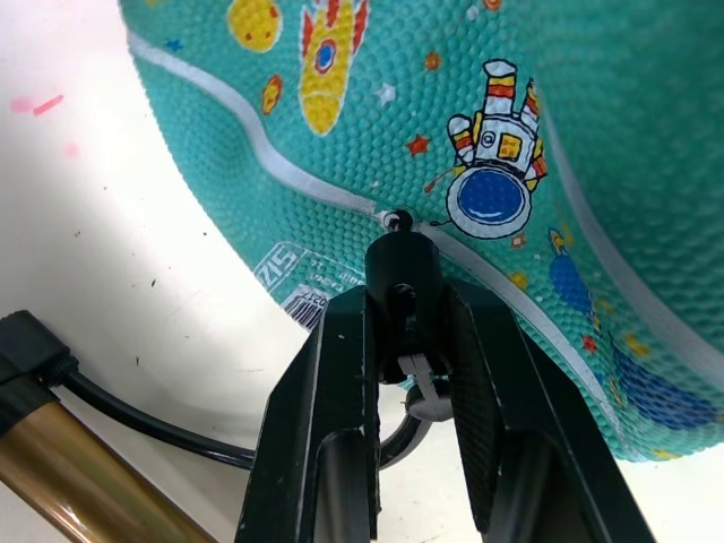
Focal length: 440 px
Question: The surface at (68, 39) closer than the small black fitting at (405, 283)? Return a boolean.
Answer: False

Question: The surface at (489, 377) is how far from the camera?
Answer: 0.066 m.

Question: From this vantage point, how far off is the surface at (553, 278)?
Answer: 0.100 m.

